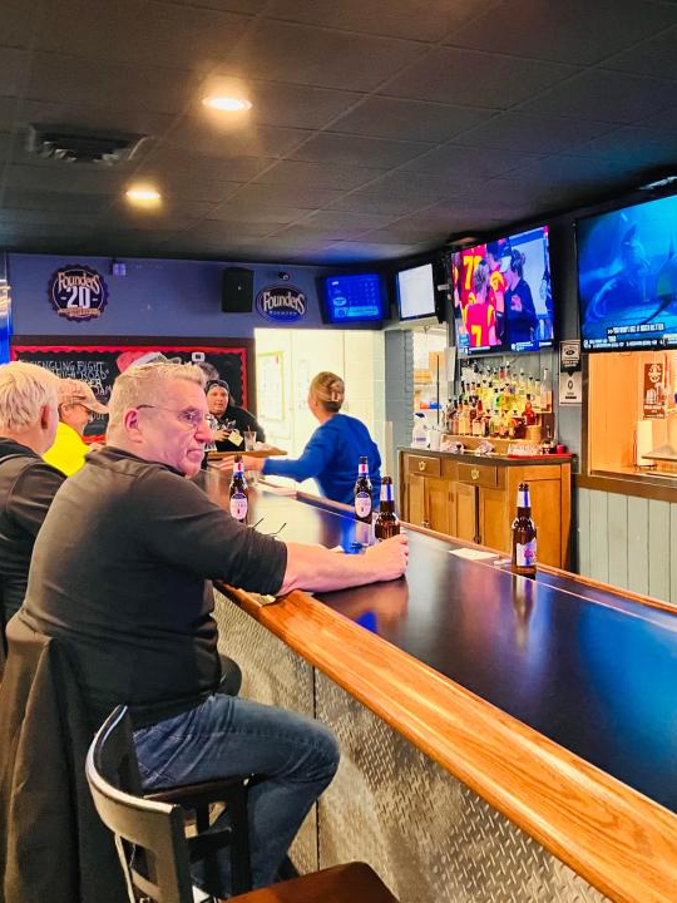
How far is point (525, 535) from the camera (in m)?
2.76
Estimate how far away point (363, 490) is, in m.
3.81
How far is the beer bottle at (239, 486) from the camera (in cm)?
385.7
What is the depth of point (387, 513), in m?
3.18
